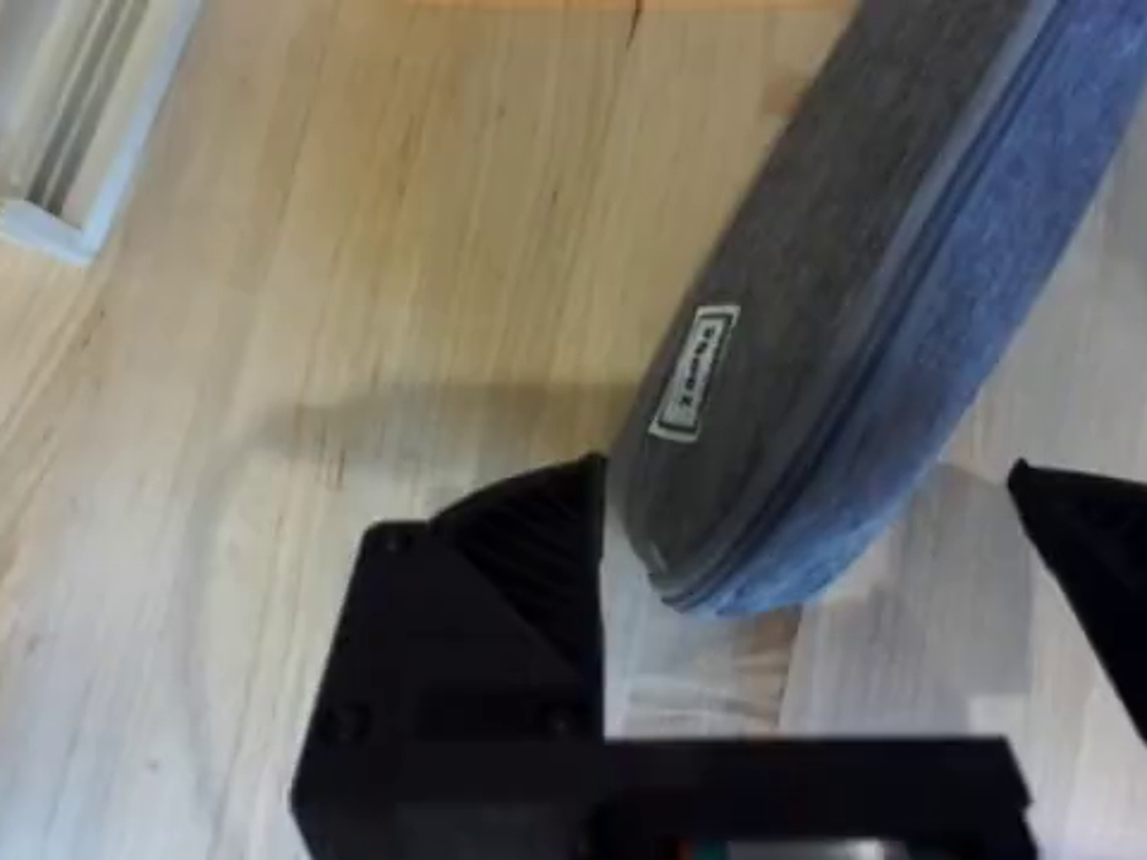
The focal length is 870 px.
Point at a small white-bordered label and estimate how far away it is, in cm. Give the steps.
Pixel: (694, 378)
Edges: (670, 441), (714, 307)
Apparent size = √((714 − 670)² + (441 − 307)²) = 141 px
Real size ≈ 3.8 cm
Depth = focal length × real size ÷ apparent size = 870 × 3.8 ÷ 141 = 23.4 cm
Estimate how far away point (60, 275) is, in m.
0.268
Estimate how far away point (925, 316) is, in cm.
20.0
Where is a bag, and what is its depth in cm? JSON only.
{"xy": [902, 285], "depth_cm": 19.8}
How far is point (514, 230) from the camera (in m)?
0.272
